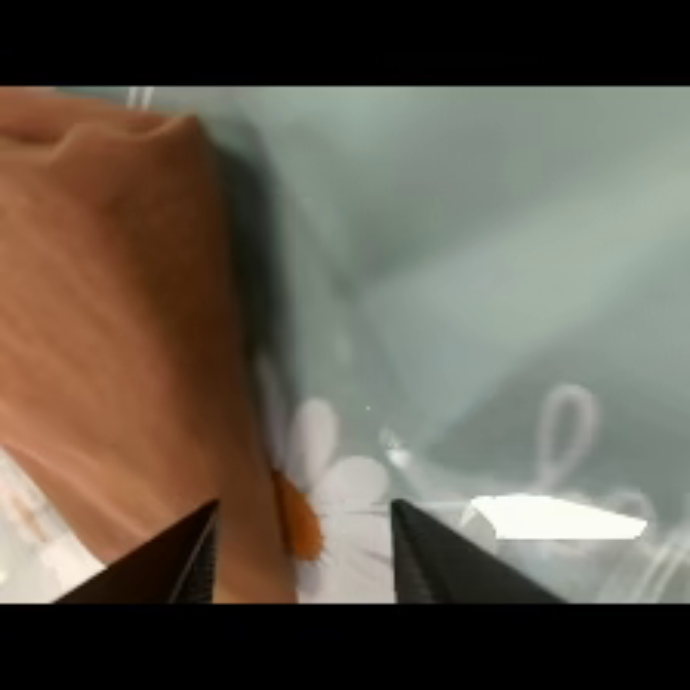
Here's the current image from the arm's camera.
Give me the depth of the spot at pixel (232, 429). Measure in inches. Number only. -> 7.7
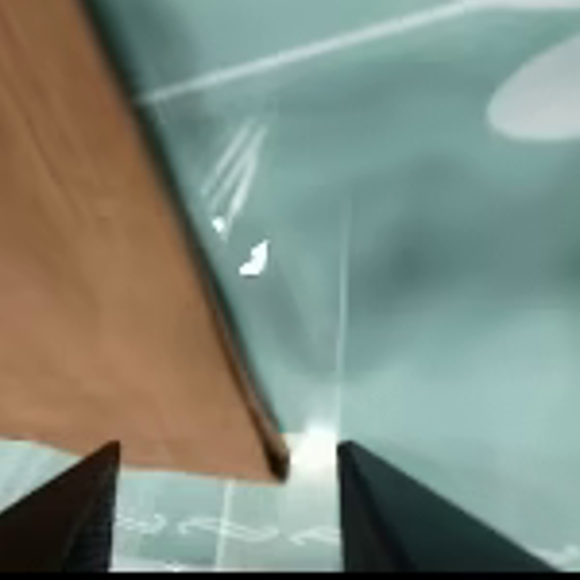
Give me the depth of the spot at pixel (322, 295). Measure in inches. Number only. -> 7.0
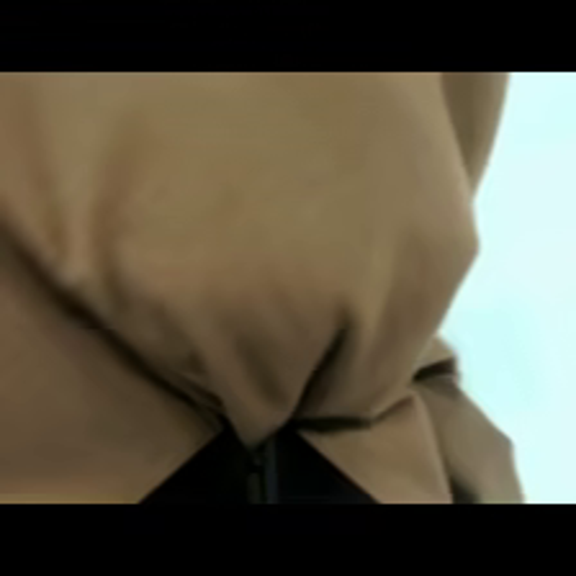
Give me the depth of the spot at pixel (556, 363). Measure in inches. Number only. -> 8.4
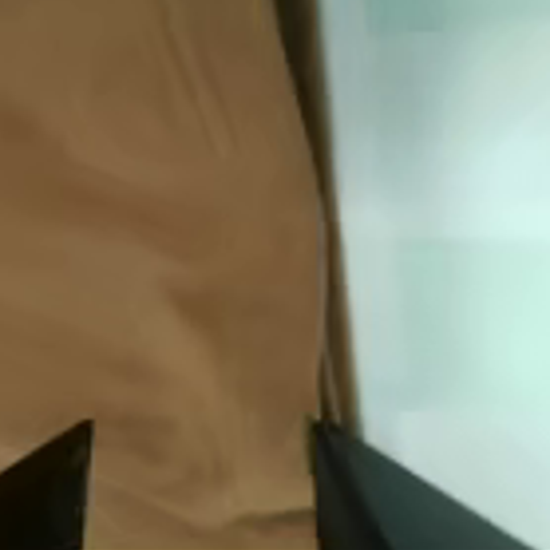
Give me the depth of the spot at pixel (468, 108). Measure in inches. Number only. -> 6.8
